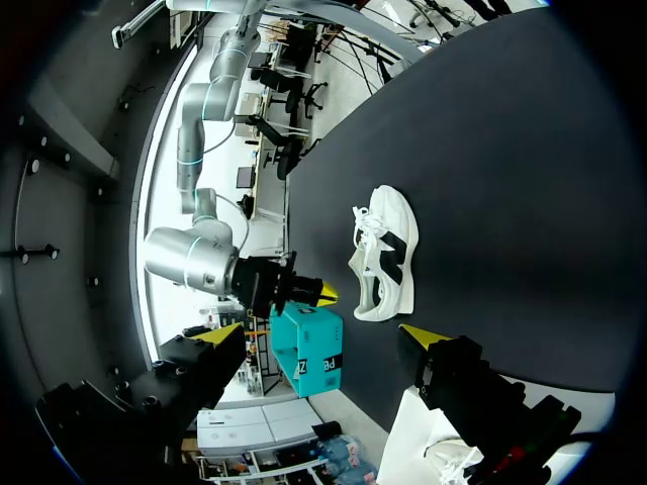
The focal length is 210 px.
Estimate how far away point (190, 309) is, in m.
2.862
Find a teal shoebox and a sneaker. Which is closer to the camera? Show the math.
Teal shoebox: at (306, 332), depth ≈ 60.7 cm
Sneaker: at (385, 237), depth ≈ 41.2 cm
Depths: 41.2 < 60.7
Closer: sneaker
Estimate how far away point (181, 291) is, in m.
2.806
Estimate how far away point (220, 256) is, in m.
0.329
